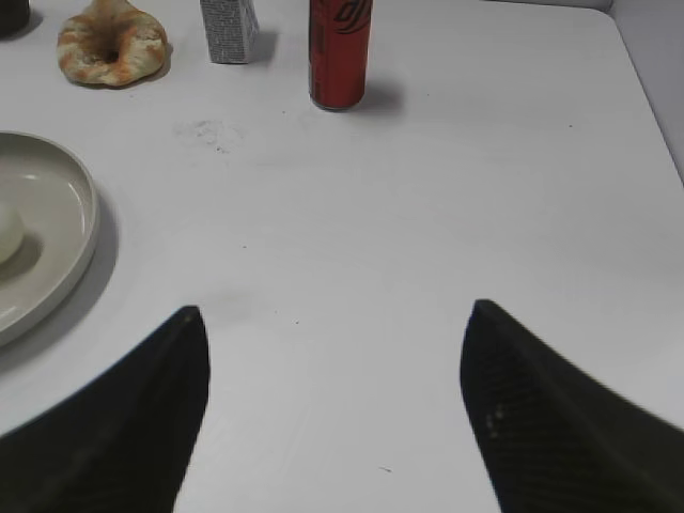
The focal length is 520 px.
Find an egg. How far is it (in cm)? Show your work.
Pixel: (11, 221)
Edges: (12, 205), (12, 255)
Size in the image = 255 - 205 = 50 px
Physical size ~ 3.5 cm
Distance from the camera = focal length * physical size / size in the image = 520 * 3.5 / 50 = 36.4 cm
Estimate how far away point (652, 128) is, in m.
0.44
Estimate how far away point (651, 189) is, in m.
0.40
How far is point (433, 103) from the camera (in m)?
0.47
